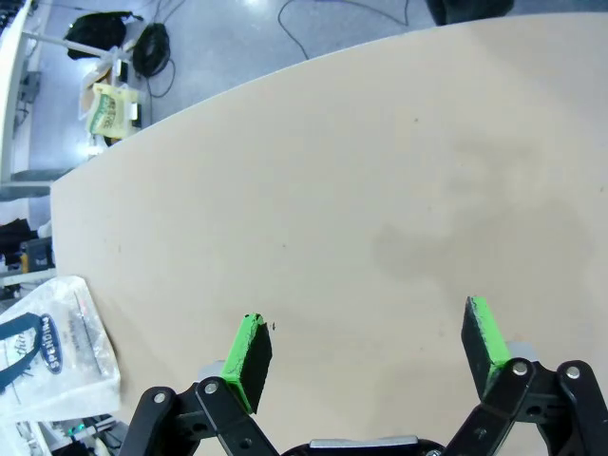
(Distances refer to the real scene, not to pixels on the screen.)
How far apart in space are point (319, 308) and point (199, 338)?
0.198 metres

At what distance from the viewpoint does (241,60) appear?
1589mm

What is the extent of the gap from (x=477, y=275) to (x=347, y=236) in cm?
13.6

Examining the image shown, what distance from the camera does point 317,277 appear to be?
37.0cm

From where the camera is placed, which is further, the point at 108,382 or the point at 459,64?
the point at 108,382

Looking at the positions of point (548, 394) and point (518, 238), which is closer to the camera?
point (548, 394)

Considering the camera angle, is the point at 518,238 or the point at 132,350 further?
the point at 132,350

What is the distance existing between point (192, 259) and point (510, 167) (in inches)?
15.84

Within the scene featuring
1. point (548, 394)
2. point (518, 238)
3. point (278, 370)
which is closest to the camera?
point (548, 394)

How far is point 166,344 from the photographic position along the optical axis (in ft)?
1.634

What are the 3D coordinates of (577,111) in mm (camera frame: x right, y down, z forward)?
(262, -119, 234)

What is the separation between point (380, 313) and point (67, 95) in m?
3.512

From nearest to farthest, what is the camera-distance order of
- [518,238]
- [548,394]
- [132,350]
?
[548,394] < [518,238] < [132,350]

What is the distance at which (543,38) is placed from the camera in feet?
0.792

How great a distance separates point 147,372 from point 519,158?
61.0cm

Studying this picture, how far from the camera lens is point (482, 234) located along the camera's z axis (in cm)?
28.8

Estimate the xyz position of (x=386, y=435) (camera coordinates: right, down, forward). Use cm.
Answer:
(9.6, 21.7, 33.1)

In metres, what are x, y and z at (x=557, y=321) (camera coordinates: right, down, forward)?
(0.238, 0.077, 0.251)

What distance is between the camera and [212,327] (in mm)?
448

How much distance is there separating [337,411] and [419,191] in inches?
10.09

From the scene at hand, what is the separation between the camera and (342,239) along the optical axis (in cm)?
35.6

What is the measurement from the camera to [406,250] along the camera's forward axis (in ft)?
1.061

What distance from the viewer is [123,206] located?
54.8cm
